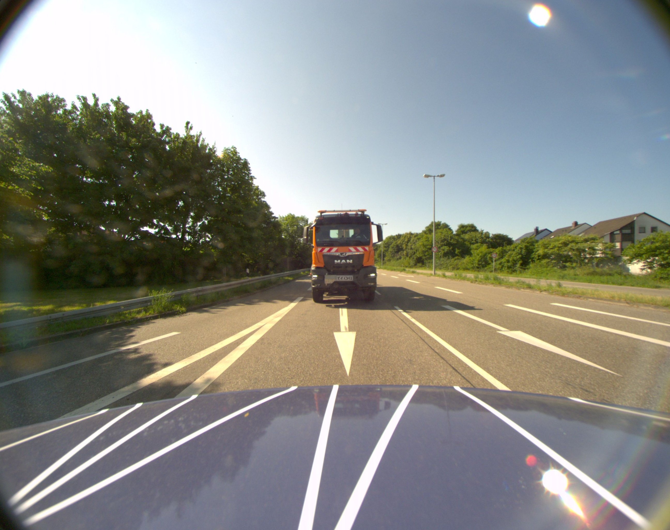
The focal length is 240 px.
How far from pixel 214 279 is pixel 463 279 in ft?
71.4

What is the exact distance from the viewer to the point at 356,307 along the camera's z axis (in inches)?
353

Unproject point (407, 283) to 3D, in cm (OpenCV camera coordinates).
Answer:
(525, 120, 1741)

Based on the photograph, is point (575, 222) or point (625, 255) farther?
point (575, 222)

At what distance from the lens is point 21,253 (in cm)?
1474

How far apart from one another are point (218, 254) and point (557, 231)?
3261 inches

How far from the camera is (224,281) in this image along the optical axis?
19811 millimetres

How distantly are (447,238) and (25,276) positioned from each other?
188 feet

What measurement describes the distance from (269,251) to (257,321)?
2214cm

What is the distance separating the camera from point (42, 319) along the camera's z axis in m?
6.98

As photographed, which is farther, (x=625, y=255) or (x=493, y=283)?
(x=625, y=255)

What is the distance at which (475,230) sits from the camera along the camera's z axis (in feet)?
208

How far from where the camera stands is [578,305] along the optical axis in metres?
8.07

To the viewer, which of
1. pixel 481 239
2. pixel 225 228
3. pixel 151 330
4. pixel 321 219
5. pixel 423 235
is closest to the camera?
pixel 151 330

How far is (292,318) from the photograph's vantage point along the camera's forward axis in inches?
289

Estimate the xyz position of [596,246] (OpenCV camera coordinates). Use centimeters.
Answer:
(2690, -217, 2436)

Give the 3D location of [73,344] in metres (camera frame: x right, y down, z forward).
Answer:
(-6.12, 1.77, 5.48)

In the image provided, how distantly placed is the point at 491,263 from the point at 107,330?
4464 cm

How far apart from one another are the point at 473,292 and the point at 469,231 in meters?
56.6

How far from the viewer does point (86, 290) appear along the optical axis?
14.8 meters

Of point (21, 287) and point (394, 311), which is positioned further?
point (21, 287)

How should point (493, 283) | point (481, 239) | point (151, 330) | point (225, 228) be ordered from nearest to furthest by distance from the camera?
1. point (151, 330)
2. point (493, 283)
3. point (225, 228)
4. point (481, 239)

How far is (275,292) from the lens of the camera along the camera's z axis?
14.5 m
